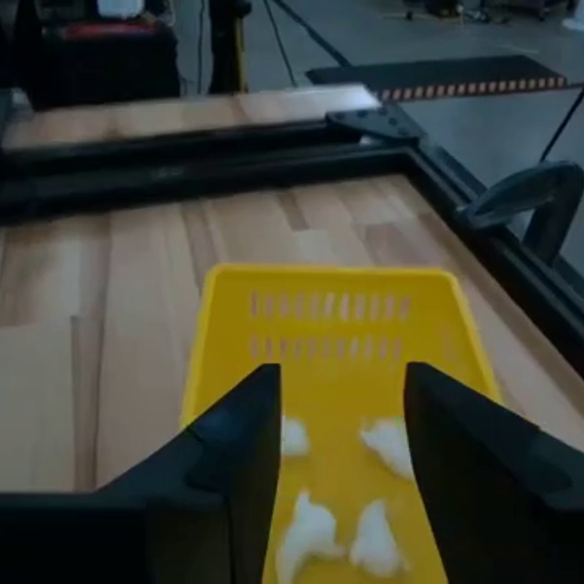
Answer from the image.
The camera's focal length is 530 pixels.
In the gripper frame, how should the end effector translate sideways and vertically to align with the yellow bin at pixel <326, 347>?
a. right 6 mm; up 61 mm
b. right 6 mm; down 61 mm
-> b
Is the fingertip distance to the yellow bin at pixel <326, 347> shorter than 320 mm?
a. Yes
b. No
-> a
